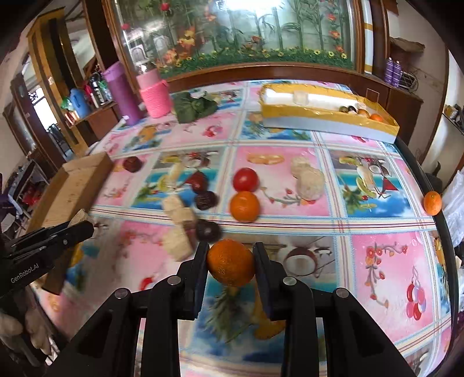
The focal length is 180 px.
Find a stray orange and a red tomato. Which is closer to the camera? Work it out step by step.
Stray orange: pixel (231, 262), depth: about 9.5 cm
Red tomato: pixel (245, 178), depth: about 20.2 cm
Compare the depths: 9.5 < 20.2
Closer to the camera: stray orange
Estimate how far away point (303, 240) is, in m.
0.17
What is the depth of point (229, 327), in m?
0.12
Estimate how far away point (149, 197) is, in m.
0.24
